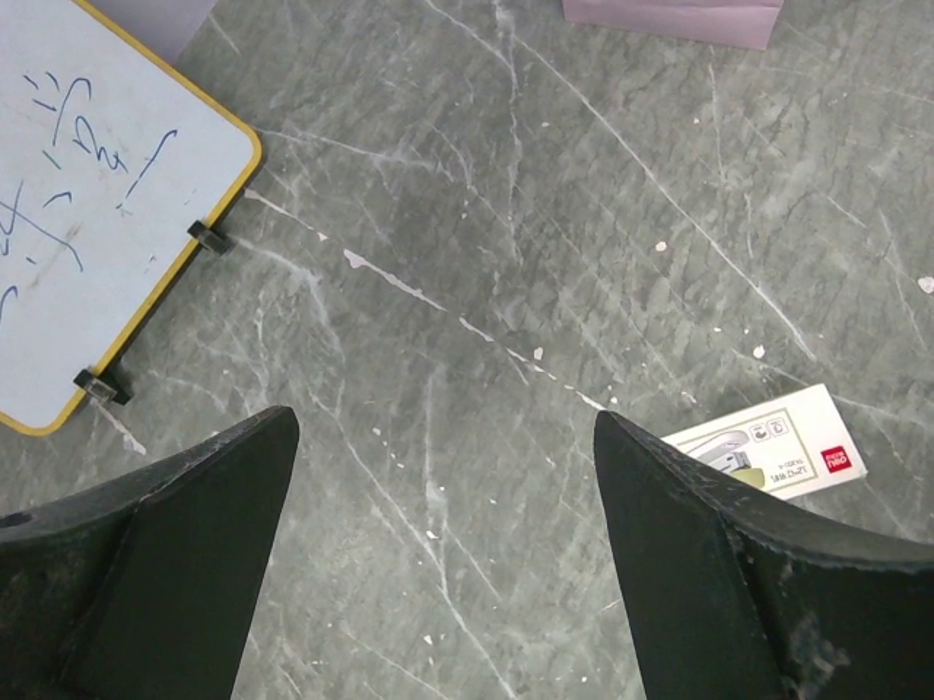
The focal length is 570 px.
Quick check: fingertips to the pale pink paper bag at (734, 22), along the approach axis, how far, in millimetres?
~346 millimetres
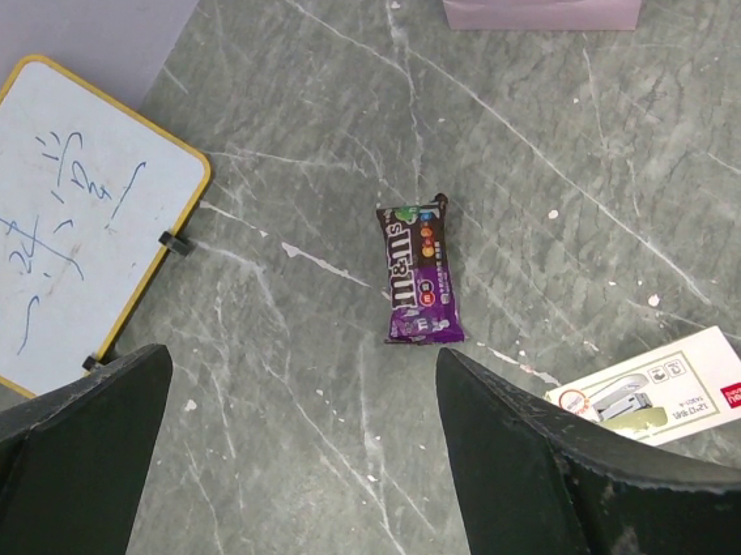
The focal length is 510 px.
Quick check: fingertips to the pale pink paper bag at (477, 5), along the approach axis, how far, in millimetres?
~382 millimetres
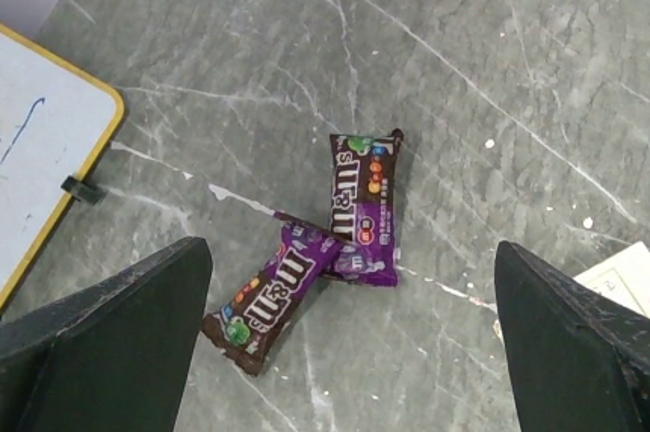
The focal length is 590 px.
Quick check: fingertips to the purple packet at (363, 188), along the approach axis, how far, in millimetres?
~204 millimetres
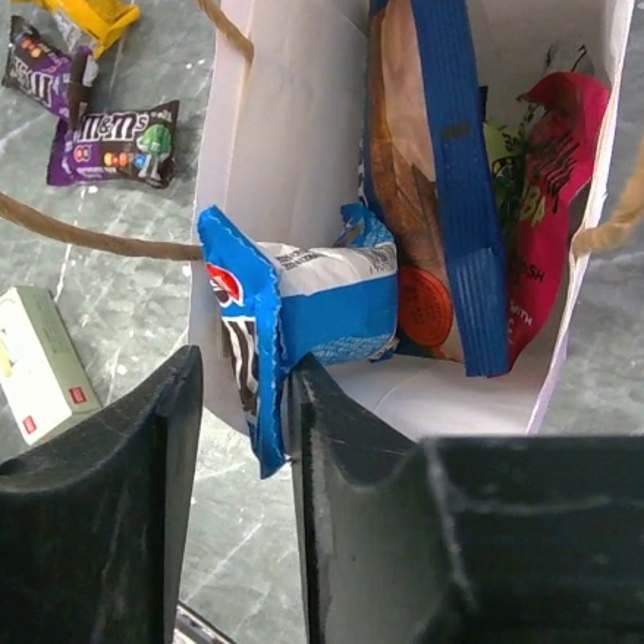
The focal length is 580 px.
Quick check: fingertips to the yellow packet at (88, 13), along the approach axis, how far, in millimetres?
~333 millimetres
